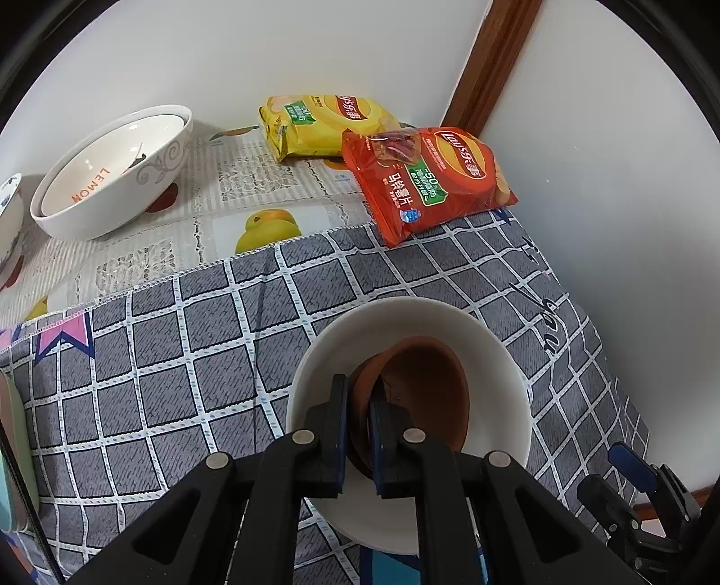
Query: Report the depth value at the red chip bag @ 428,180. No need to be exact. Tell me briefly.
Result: The distance between the lens and the red chip bag @ 428,180 is 8 inches.
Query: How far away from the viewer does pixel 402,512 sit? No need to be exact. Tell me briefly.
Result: Measured from the camera, pixel 402,512 is 4 inches away.
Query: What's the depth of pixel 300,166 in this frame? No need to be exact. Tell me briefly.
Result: Pixel 300,166 sits 10 inches from the camera.
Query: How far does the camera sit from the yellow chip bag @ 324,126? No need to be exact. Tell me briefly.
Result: The distance from the camera to the yellow chip bag @ 324,126 is 9 inches.
